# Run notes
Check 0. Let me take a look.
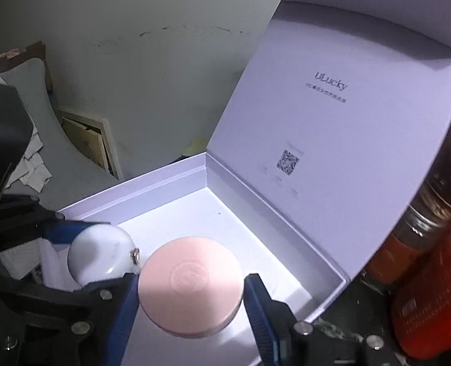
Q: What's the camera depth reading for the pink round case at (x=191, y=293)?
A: Somewhere near 103mm.
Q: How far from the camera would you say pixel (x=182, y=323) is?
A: 93mm, roughly.
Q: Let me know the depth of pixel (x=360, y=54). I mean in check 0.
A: 191mm, roughly.
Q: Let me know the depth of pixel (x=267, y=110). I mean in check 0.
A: Pixel (x=267, y=110) sits about 261mm away.
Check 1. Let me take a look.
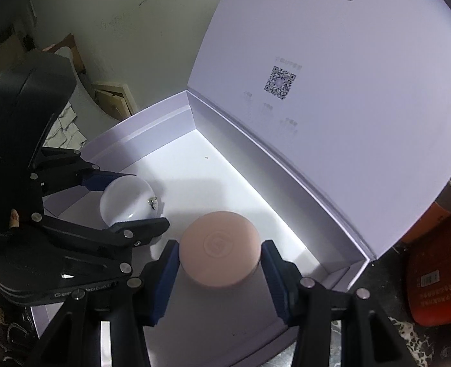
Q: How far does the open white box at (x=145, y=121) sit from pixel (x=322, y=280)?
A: approx 223mm
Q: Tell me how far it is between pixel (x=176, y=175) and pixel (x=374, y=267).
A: Somewhere around 214mm.
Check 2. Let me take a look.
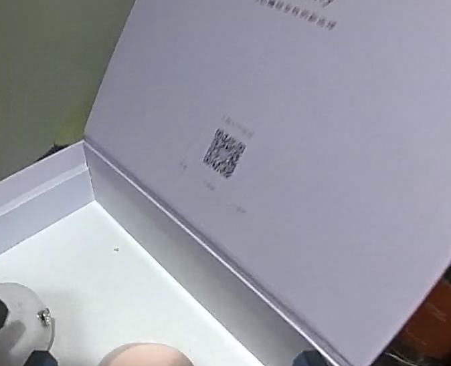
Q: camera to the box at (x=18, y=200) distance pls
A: 251mm or so.
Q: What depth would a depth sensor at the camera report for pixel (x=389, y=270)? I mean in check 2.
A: That's 154mm.
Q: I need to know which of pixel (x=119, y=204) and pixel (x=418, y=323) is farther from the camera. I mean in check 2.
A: Pixel (x=119, y=204) is farther.
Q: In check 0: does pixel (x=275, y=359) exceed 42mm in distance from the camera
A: Yes.
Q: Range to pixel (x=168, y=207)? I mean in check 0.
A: The camera is 320mm from pixel (x=168, y=207).
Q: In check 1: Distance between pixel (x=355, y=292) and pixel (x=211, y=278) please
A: Best guess: 75mm.
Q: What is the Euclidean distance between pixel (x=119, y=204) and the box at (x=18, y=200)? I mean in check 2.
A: About 70mm apart.
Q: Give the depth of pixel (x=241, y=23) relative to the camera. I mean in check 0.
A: I'd estimate 361mm.
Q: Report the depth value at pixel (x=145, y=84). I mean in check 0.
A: Its depth is about 570mm.
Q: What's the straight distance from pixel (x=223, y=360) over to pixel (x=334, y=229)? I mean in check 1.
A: Just about 112mm.
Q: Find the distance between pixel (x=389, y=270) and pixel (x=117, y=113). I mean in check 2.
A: Looks like 183mm.
